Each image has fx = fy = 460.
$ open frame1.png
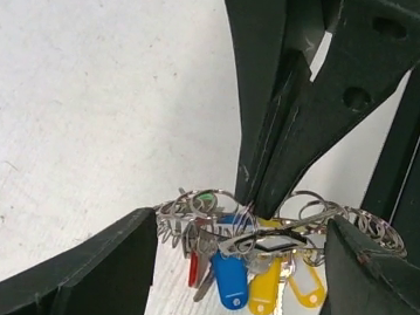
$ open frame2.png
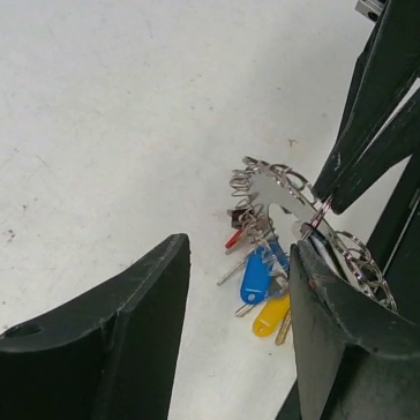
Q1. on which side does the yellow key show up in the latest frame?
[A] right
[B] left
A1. [A] right

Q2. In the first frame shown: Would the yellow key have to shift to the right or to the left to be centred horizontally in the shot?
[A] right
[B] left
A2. [B] left

